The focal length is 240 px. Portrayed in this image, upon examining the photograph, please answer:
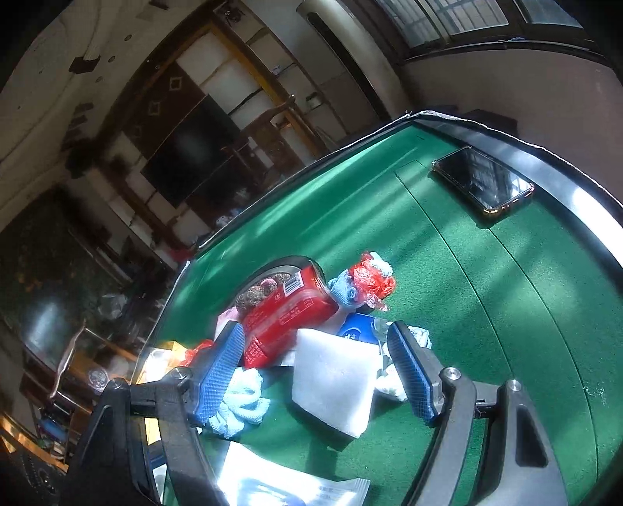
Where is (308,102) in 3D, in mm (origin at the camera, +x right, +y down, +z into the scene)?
(-42, -1434, 1782)

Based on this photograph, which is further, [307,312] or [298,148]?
[298,148]

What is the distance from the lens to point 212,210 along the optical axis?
2.533 m

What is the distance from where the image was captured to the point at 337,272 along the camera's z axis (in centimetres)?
28.0

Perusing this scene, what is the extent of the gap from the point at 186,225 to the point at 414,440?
3.084 metres

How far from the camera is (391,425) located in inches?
5.20

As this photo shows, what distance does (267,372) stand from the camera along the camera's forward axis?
235mm

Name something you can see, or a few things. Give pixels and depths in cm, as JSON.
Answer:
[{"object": "phone", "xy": [483, 180], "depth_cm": 21.1}, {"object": "white foam block", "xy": [334, 382], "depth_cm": 14.6}]

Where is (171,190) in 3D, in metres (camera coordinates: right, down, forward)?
(-1.592, -0.827, 2.259)

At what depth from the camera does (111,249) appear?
8.485ft

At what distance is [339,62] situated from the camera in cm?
144.0

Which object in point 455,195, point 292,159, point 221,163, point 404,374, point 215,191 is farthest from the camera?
point 215,191

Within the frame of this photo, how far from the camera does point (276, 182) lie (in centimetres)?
218.0

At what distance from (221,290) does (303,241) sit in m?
0.198

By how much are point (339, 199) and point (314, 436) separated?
361 mm

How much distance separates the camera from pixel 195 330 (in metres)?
0.403

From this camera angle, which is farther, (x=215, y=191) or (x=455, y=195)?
(x=215, y=191)

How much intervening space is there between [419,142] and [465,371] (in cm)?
41.6
